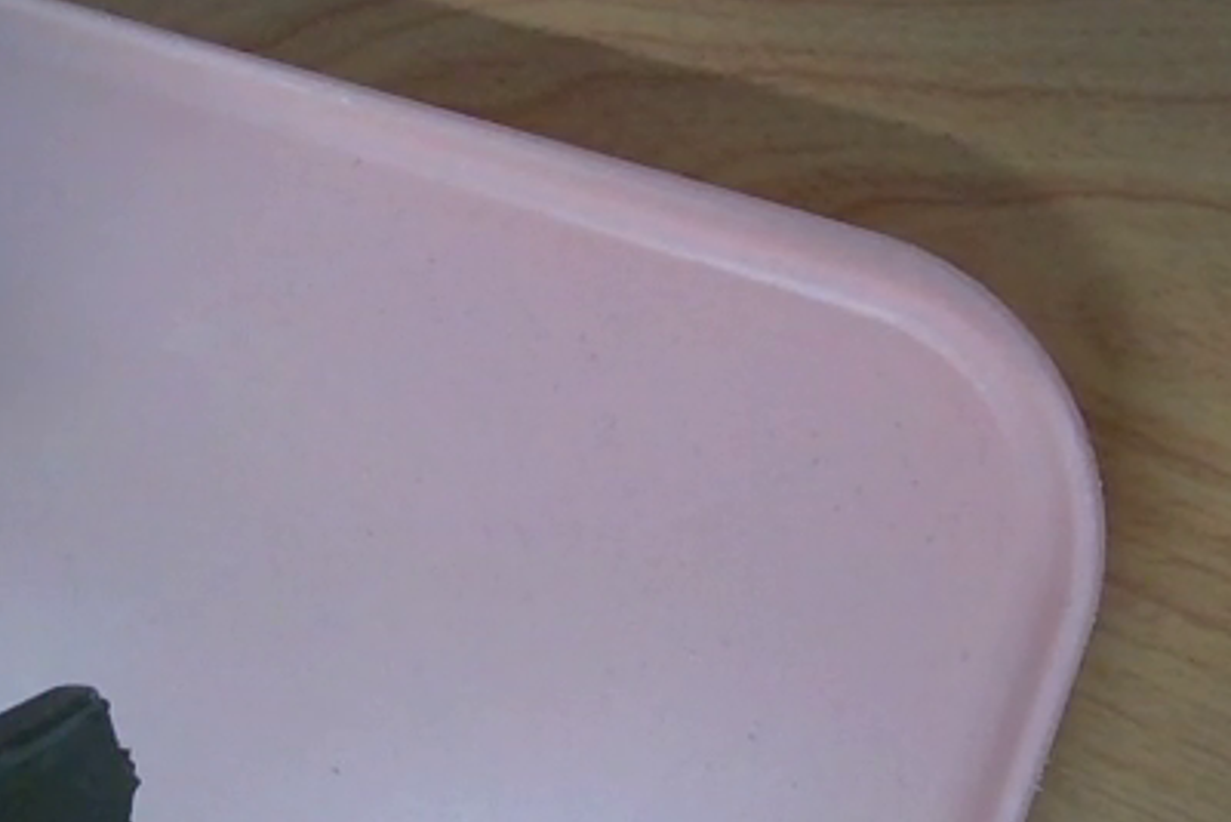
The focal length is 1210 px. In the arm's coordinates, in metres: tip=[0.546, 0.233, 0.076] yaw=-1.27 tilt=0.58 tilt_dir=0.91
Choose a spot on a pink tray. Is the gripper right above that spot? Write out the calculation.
Pink tray: pixel (561, 552)
Going straight down, the gripper lands at: (882, 635)
Gap right in the image: about -0.045 m
Gap up in the image: about 0.008 m
Image right, in the arm's axes = (cos(yaw), sin(yaw)) = (cos(-1.27), sin(-1.27)) = (0.296, -0.955)
Image up, in the arm's axes = (-sin(yaw), cos(yaw)) = (0.955, 0.296)
Move = gap right * image right + gap up * image up = -0.045 * (0.296, -0.955) + 0.008 * (0.955, 0.296) = (-0.006, 0.045) m
Goal = tip + move = (0.546, 0.233) + (-0.006, 0.045) = (0.540, 0.278) m
Length of the move = sqrt((-0.006)^2 + 0.045^2) = 0.045 m
Lined up (within 0.02 m)? 0.045 >= 0.02, so no
